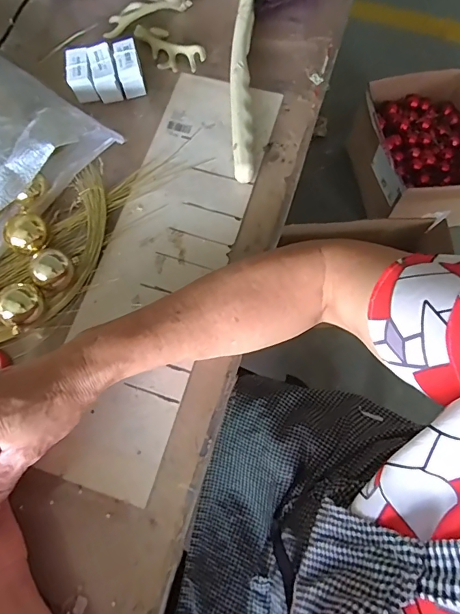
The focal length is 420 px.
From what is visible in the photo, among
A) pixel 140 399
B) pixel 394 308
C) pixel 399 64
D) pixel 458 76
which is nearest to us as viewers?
pixel 394 308

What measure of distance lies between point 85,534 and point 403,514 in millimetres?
230

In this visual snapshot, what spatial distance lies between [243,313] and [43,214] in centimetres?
22.0

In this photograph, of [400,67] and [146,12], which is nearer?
[146,12]

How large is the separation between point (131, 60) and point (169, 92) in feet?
0.17

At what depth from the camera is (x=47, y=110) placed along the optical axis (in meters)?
0.39

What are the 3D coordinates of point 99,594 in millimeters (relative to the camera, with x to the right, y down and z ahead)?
(-95, 208, 323)

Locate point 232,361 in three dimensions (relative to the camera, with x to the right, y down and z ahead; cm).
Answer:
(0.2, 4.6, 36.5)

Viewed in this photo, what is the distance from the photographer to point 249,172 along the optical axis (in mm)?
386

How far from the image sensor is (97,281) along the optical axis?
1.259 ft

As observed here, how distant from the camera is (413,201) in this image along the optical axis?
0.95m

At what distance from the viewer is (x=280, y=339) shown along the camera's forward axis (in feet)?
1.12

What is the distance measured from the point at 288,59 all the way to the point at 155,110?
15.4 cm

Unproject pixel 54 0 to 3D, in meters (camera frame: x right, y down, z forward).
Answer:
(-0.212, -0.371, 0.487)

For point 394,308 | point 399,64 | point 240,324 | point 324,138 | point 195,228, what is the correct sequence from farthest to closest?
point 399,64 > point 324,138 > point 195,228 > point 240,324 > point 394,308

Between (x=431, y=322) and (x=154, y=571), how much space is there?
0.26 m

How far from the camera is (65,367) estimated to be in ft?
0.96

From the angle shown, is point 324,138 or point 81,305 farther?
point 324,138

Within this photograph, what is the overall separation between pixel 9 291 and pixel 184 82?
27.9 centimetres

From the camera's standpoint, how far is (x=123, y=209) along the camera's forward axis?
39.9cm

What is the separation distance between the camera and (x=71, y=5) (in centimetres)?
48.7

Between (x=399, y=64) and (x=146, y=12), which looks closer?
(x=146, y=12)

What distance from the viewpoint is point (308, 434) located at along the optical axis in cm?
50.1
